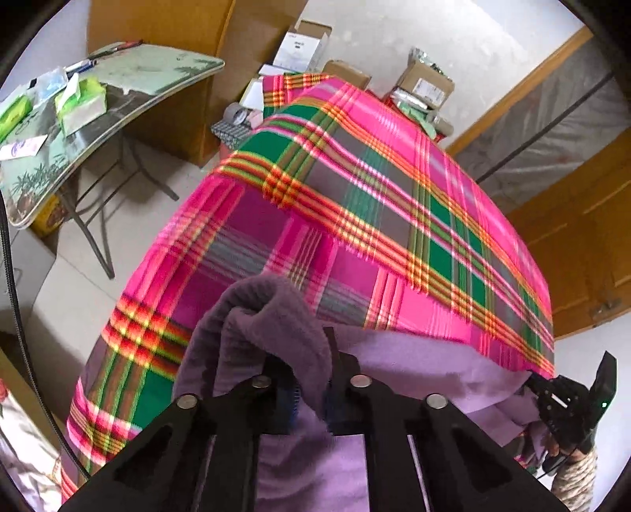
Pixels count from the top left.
Is the purple garment at (413, 362) nearer than 10cm to the camera or not? Answer in JSON.
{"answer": false}
What's the z-distance of the point at (174, 349) from the camera (cm)? Answer in JSON.
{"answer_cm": 11.0}
Not the pixel distance, the real one: how far is the point at (176, 147) from the purple garment at (413, 362) (cm)? Answer in JSON.
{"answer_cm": 115.7}
Report the point-to-point distance between the point at (396, 226) and the point at (174, 349). [cm] Answer in JSON.
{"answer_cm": 20.0}
Of the two, the point at (329, 252) and the point at (176, 147), which one is farther back? Answer in JSON.
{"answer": "point at (176, 147)"}
What's the depth to the point at (508, 199) (cm)? Answer in JSON.
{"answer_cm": 119.7}
